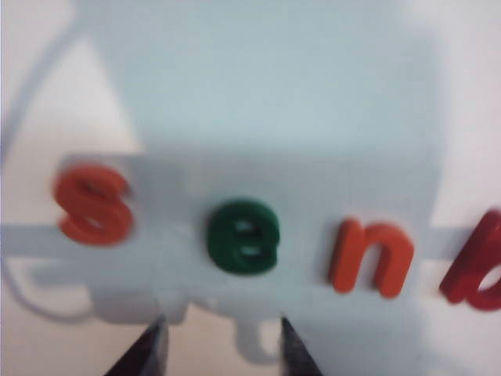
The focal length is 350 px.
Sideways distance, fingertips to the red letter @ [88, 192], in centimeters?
3.9 centimeters left
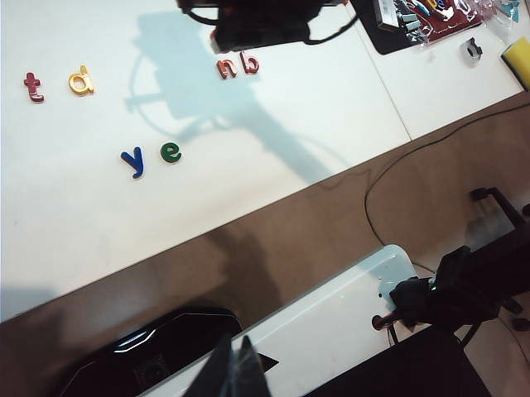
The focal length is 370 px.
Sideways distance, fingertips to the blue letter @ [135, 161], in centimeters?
14.9 centimeters left
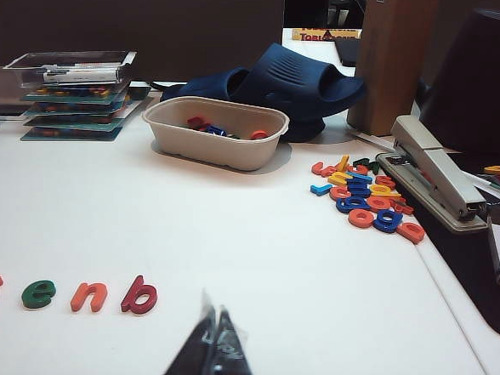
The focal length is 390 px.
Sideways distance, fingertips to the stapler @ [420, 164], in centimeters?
18.6 centimeters right
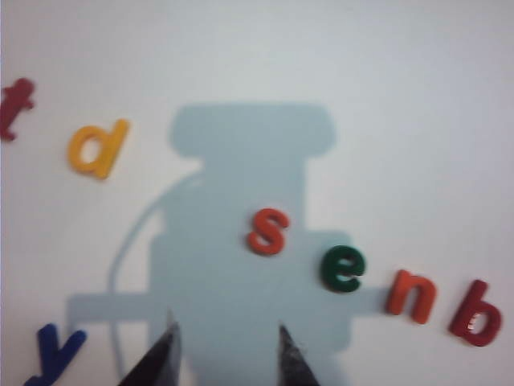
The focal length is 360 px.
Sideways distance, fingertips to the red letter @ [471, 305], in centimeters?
11.9 centimeters right
